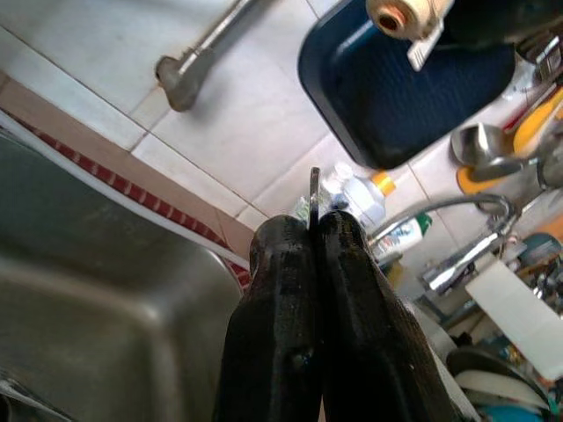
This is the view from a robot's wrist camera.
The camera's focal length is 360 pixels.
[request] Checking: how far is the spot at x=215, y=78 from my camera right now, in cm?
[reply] 40.2 centimetres.
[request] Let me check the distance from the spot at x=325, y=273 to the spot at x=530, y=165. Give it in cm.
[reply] 83.9 centimetres.
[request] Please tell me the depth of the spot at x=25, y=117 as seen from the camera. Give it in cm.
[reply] 31.0 centimetres.
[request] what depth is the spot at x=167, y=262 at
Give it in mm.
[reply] 427 millimetres.
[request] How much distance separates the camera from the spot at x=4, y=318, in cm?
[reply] 33.8 centimetres.
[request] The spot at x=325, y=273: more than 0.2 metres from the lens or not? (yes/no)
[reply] No.
